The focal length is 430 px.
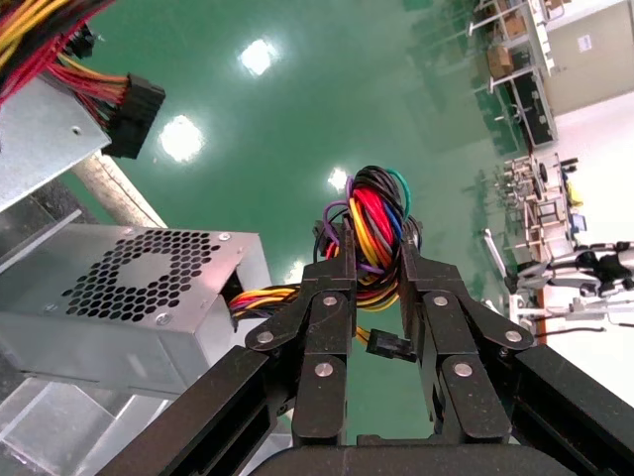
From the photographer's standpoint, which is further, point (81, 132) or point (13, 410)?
point (13, 410)

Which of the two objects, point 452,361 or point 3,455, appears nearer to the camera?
point 452,361

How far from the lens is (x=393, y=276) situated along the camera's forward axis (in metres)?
0.144

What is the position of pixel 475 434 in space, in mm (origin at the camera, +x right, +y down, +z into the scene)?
(26, 32, 68)

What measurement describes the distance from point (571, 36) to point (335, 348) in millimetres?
5517

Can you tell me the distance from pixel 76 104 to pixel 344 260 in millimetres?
164

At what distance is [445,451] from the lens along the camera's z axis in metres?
0.061

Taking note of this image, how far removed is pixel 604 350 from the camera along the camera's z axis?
11.064 ft

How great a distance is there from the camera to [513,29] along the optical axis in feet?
13.710

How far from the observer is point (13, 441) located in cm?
28.8

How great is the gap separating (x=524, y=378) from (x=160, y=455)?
0.070 metres

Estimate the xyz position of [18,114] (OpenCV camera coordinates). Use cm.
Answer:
(-12.8, -5.3, 19.4)

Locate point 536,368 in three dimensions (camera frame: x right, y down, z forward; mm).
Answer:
(44, 26, 83)

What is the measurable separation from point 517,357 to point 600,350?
412.8 centimetres

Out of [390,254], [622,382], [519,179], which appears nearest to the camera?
[390,254]

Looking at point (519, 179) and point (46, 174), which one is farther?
point (519, 179)

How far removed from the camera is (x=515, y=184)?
4141mm

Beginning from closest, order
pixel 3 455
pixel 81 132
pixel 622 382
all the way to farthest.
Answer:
1. pixel 81 132
2. pixel 3 455
3. pixel 622 382

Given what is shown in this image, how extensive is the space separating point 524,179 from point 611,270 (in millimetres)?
1623

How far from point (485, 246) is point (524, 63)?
2.208 meters

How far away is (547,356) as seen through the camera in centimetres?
8.6

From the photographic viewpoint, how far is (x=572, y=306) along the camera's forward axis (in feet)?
10.692

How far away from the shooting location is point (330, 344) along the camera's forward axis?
0.093 meters
